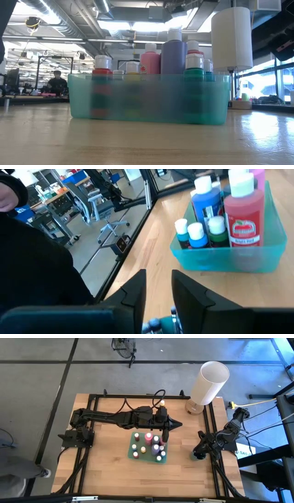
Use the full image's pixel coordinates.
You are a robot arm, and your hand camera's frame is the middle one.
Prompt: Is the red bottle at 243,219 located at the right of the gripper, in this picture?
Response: yes

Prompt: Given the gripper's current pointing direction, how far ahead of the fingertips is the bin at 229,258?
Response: Around 14 cm to go.

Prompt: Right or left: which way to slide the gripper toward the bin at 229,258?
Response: Looks like right.

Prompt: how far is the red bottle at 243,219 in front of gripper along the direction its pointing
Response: 12 cm forward.

